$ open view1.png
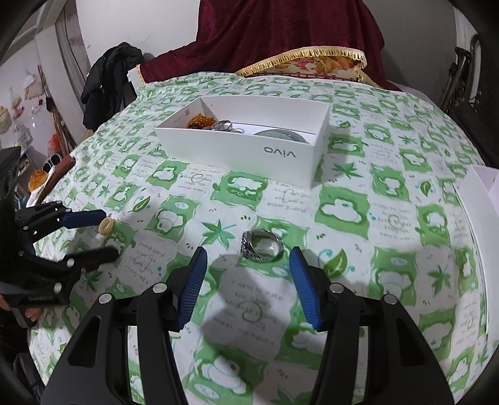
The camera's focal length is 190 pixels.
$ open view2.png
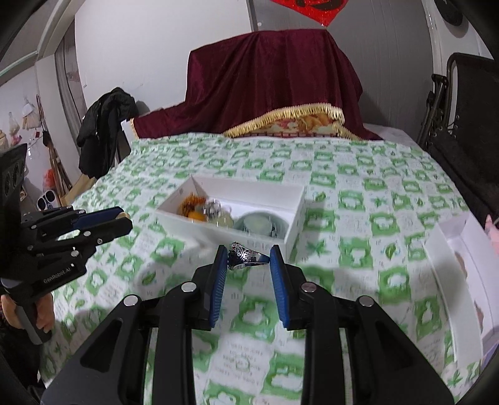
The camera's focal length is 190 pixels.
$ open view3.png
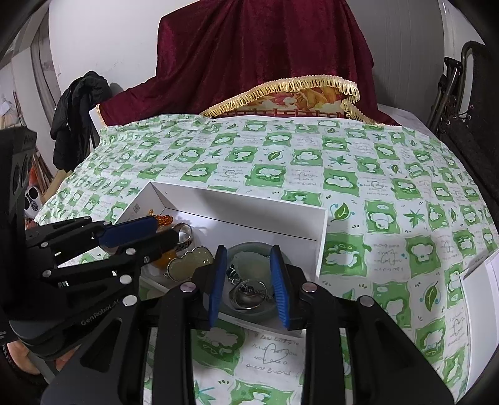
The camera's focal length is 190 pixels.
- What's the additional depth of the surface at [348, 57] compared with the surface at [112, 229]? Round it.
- Roughly 4 inches
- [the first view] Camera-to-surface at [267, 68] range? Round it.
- Roughly 16 inches
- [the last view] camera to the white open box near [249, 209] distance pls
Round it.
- Roughly 7 inches
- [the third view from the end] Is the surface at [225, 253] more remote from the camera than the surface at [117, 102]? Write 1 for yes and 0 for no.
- 0
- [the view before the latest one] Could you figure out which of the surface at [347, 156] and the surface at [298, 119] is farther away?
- The surface at [298, 119]
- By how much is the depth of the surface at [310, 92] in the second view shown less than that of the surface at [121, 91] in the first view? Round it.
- 15 inches
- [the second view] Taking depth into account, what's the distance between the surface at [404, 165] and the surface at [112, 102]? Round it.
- Roughly 51 inches
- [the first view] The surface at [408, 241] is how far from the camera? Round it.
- Roughly 4 inches
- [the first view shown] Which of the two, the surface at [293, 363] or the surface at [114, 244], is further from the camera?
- The surface at [114, 244]
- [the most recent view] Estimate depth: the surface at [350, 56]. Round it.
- Roughly 9 inches
